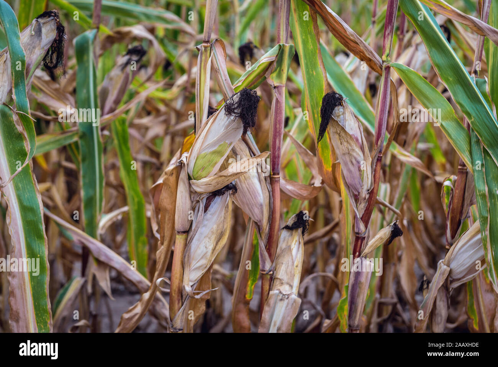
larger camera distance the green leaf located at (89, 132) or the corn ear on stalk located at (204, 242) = the green leaf
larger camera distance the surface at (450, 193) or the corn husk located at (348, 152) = the surface at (450, 193)
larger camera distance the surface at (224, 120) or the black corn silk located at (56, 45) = the black corn silk located at (56, 45)
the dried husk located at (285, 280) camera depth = 89.3 centimetres
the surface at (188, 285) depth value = 82.7 centimetres
